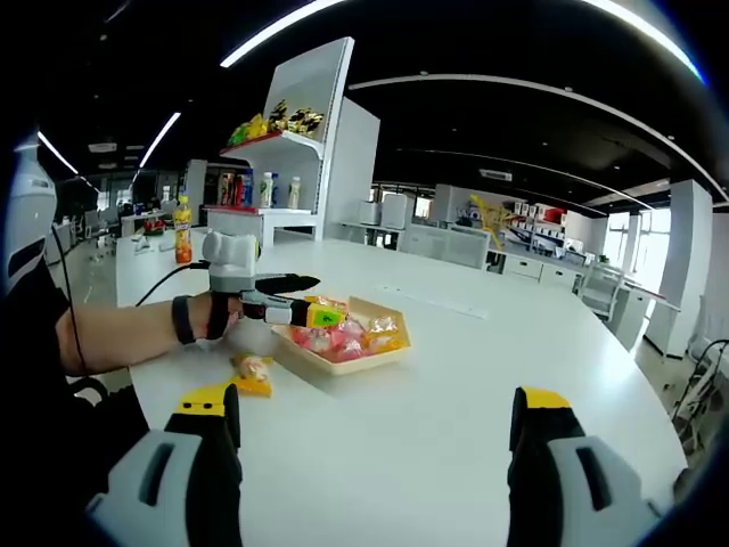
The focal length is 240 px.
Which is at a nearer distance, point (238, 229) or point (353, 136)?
point (238, 229)

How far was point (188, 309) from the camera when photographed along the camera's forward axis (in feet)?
0.797

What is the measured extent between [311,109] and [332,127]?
200 mm

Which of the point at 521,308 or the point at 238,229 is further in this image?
the point at 238,229

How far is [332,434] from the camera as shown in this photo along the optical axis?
19.1cm

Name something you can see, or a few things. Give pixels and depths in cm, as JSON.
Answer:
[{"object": "shallow tan bowl", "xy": [376, 354], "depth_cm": 28.4}, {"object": "orange bottle", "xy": [182, 241], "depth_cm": 59.1}, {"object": "black wristband", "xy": [182, 320], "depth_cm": 23.4}]

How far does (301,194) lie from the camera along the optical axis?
1.226 meters

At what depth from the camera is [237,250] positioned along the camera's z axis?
0.829 ft

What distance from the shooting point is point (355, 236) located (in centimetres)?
348.8

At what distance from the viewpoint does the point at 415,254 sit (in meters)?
1.258

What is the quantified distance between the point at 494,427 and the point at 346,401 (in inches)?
6.81

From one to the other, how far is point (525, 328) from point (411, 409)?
38.7 centimetres

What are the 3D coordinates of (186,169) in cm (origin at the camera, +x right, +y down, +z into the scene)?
(-547.4, -304.8, 486.0)

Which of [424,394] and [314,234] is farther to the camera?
[314,234]

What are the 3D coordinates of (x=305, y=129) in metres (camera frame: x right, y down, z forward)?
(-0.359, -0.755, 1.051)

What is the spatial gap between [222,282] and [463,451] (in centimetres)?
32.6

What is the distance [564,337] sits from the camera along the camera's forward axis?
42.1 centimetres

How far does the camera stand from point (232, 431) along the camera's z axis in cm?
7.1
